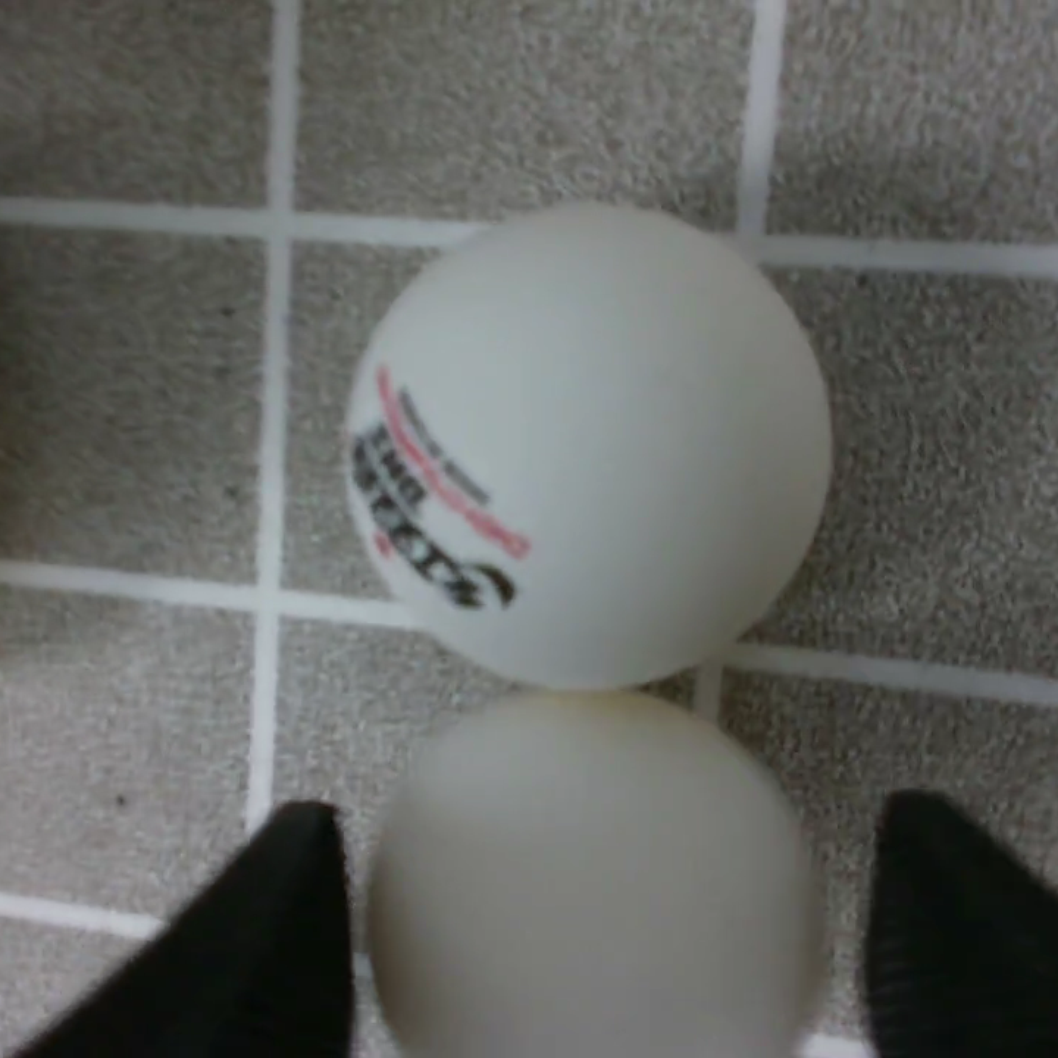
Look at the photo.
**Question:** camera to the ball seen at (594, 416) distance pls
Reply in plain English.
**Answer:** 10 centimetres from the camera.

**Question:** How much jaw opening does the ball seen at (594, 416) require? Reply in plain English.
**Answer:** It measures about 4 centimetres.

